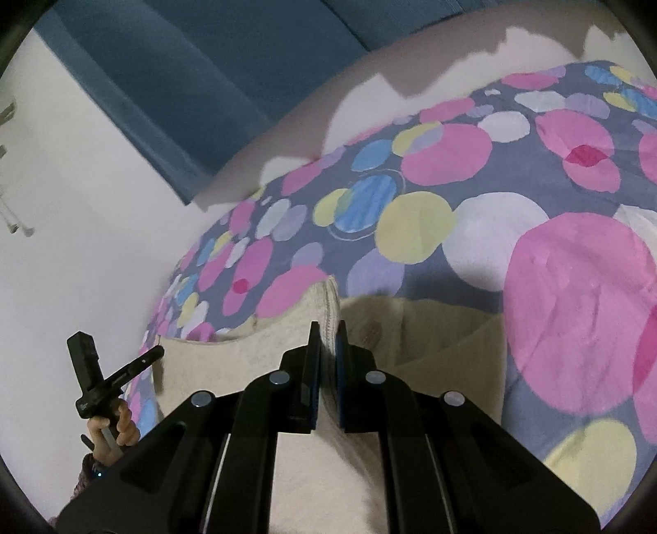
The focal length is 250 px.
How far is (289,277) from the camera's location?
37.3 centimetres

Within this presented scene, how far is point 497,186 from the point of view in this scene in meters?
0.221

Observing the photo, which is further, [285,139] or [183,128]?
[285,139]

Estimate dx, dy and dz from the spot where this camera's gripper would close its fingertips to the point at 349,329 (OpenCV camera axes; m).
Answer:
(0.019, 0.027, 0.116)

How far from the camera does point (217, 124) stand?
1.434 ft

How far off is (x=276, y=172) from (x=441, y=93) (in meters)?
0.461

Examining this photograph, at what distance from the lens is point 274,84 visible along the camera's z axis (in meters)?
0.373

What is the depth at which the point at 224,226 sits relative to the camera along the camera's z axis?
718mm

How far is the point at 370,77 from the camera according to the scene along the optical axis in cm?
42.2

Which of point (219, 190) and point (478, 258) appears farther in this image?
point (219, 190)

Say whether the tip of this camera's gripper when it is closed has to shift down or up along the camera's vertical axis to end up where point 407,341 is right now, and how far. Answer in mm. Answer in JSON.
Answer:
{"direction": "down", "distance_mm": 27}

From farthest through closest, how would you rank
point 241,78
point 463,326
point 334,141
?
1. point 334,141
2. point 241,78
3. point 463,326

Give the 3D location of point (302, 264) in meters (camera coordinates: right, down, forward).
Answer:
(-0.038, -0.001, 0.371)

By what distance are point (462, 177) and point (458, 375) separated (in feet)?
0.741

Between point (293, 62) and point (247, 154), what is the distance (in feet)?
0.998

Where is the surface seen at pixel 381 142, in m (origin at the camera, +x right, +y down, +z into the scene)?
(0.101, -0.235, 0.438)

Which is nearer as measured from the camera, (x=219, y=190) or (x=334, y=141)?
(x=334, y=141)

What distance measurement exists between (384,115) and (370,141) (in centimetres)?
9.2

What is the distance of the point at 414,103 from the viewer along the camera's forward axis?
0.447 meters

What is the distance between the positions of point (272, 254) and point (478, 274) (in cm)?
34.2

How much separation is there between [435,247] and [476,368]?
130mm

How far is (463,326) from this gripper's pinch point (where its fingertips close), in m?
0.115

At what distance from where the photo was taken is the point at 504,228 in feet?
0.636

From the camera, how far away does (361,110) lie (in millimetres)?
484

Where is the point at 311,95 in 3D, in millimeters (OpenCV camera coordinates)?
(-39, -378, 472)

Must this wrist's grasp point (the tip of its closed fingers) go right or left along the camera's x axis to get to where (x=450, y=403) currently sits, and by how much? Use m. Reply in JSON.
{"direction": "right", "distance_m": 0.035}

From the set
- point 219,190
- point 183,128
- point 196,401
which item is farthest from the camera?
point 219,190
